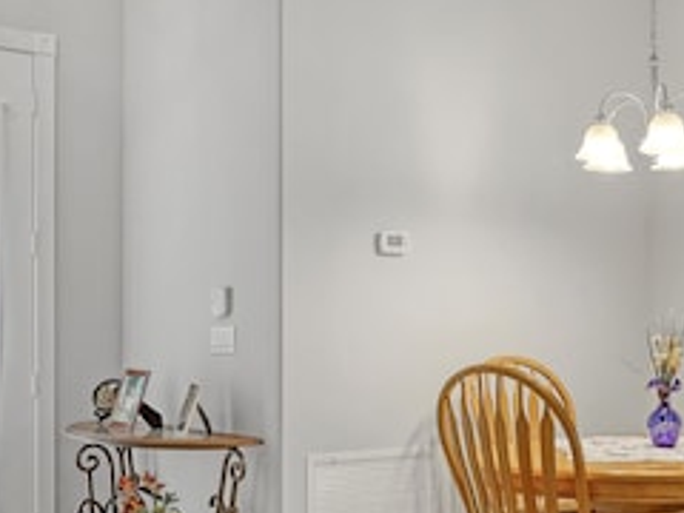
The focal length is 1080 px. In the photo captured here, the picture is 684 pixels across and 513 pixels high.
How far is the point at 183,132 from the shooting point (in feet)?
15.2

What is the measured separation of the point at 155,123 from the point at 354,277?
52.7 inches

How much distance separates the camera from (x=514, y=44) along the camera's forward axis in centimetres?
469

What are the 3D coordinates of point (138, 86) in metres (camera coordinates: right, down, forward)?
(-0.92, -0.76, 5.08)

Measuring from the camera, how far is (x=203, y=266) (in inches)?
174

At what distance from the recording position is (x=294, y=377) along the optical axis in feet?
12.9

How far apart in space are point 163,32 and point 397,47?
3.72 feet

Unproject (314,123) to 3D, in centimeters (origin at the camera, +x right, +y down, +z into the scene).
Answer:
(-10, -48, 407)

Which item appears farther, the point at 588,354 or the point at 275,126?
the point at 588,354

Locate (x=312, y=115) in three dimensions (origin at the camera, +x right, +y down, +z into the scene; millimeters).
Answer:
(-106, -513, 4063)

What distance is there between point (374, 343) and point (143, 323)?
4.17 feet

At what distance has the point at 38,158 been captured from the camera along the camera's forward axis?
499 centimetres

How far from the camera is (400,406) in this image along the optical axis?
421 cm

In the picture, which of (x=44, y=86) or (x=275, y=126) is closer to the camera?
(x=275, y=126)

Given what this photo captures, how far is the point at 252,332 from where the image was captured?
4.09 meters

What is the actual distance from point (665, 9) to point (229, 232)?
2.42 m

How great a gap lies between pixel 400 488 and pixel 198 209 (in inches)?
55.3

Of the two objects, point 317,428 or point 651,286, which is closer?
point 317,428

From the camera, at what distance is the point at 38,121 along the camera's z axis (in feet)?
16.4

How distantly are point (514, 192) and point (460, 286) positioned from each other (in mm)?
512

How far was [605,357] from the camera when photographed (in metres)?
4.93
